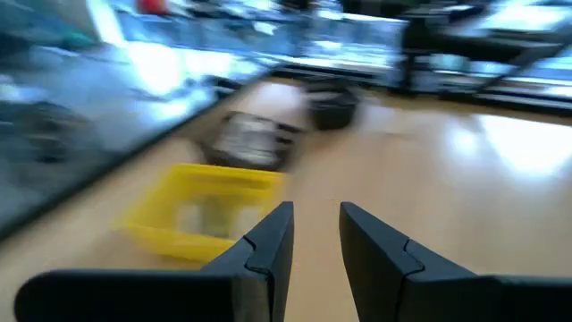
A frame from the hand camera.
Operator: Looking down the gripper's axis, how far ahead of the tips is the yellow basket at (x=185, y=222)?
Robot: 8.3 inches
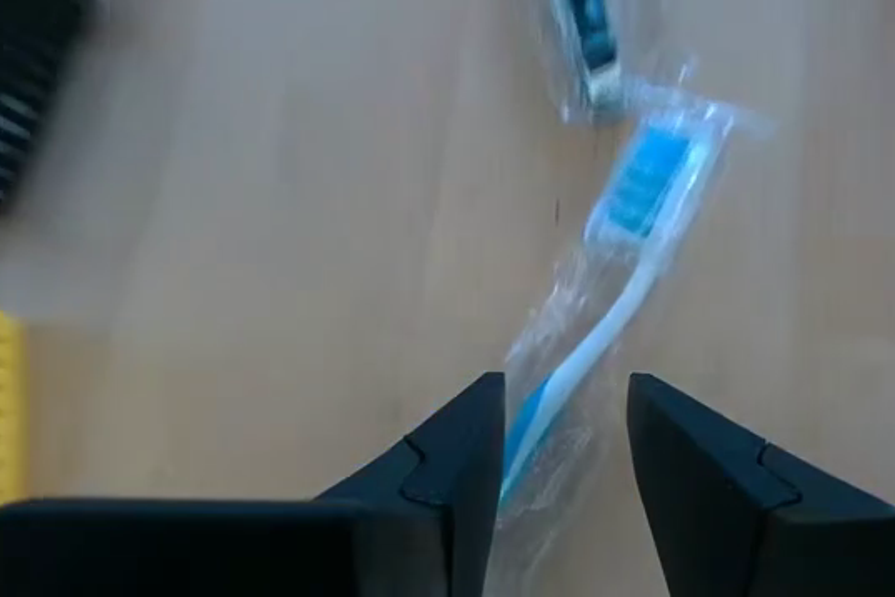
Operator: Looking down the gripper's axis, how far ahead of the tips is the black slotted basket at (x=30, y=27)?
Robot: 3.4 inches
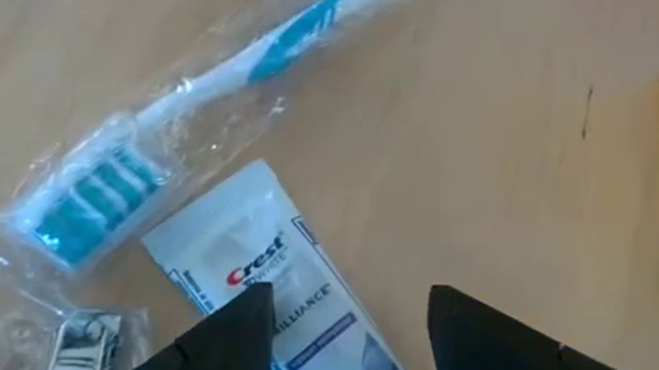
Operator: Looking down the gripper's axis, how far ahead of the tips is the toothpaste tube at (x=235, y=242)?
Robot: 0.4 inches
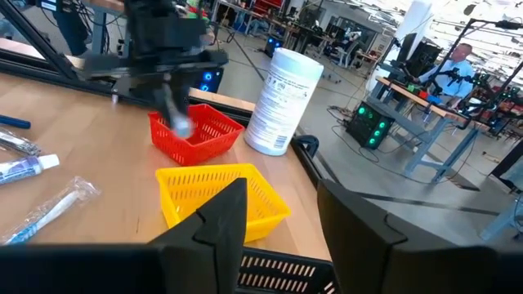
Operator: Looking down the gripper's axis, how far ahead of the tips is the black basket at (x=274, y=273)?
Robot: 5.3 inches
